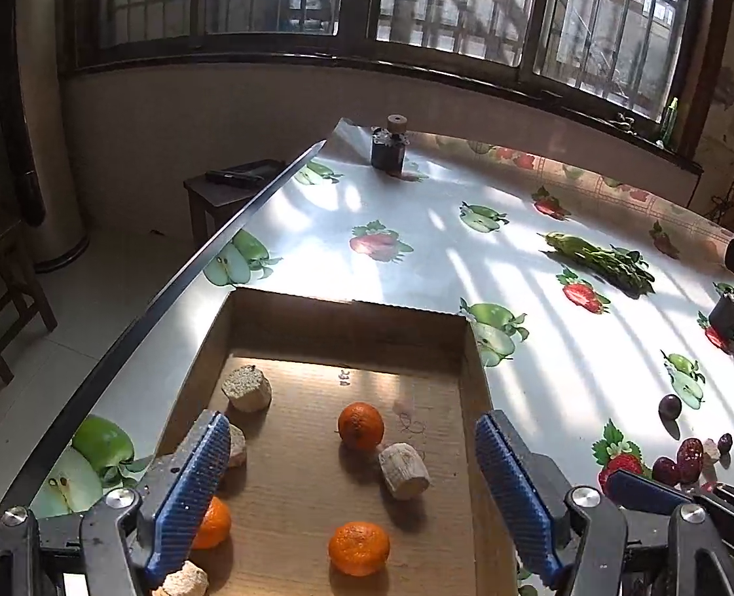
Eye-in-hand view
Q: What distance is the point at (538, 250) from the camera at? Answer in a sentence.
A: The depth of the point at (538, 250) is 52.8 centimetres.
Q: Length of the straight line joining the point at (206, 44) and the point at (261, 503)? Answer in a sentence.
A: The direct distance between the point at (206, 44) and the point at (261, 503) works out to 167.2 centimetres.
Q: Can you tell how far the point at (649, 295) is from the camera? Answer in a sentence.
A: The distance from the camera to the point at (649, 295) is 48.8 centimetres.
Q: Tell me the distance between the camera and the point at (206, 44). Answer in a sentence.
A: By my estimate, the point at (206, 44) is 129.0 centimetres from the camera.
